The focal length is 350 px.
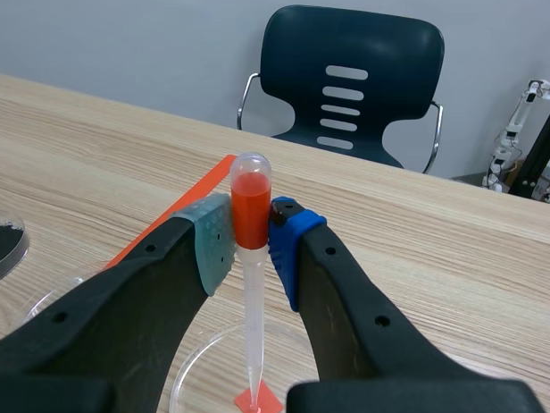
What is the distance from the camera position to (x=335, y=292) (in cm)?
6.9

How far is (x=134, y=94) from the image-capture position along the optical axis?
39.71 inches

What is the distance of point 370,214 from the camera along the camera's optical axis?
12.99 inches

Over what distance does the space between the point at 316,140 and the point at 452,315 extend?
0.839 metres

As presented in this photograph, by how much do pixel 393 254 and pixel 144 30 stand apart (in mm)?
902

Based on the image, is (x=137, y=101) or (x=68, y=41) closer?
(x=68, y=41)

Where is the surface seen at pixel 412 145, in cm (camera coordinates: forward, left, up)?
(139.7, -55.6, 24.8)

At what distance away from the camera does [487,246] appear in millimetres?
303

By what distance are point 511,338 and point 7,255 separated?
0.360 m

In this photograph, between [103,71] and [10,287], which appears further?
[103,71]

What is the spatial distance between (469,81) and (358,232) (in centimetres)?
127.3

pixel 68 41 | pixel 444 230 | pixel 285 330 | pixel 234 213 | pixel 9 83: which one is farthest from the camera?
pixel 68 41

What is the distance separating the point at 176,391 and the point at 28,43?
1.026 metres

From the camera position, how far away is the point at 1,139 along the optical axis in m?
0.403

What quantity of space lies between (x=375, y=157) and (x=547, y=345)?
0.784 m

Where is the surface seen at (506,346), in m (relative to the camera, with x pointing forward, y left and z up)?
(0.227, -0.154, -0.093)

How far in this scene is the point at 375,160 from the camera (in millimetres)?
966

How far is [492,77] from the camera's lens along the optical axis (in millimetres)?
1282

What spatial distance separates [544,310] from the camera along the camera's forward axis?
0.251 meters

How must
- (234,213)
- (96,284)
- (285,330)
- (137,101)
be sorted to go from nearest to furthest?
(96,284)
(234,213)
(285,330)
(137,101)

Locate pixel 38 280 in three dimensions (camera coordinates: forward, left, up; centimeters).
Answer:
(24.9, 16.7, -5.2)

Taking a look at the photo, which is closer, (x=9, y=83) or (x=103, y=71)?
(x=9, y=83)

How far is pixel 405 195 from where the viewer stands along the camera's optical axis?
0.358m
